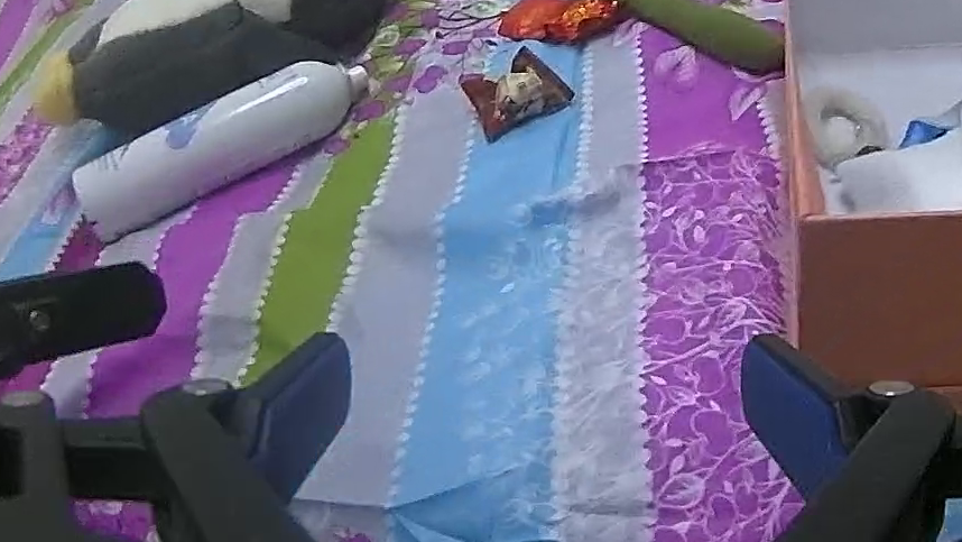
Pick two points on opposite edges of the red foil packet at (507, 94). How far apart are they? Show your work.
Real size ≈ 5.7 cm
Opposite edges: (476, 109), (553, 73)
Apparent size = √((553 - 476)² + (109 - 73)²) = 85 px
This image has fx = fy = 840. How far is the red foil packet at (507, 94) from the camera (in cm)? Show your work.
Depth = focal length × real size / apparent size = 840 × 5.7 / 85 = 56.3 cm
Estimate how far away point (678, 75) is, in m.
0.57
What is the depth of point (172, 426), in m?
0.08
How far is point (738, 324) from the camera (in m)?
0.36
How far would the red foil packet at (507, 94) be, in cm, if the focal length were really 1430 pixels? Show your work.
Depth = focal length × real size / apparent size = 1430 × 5.7 / 85 = 95.9 cm
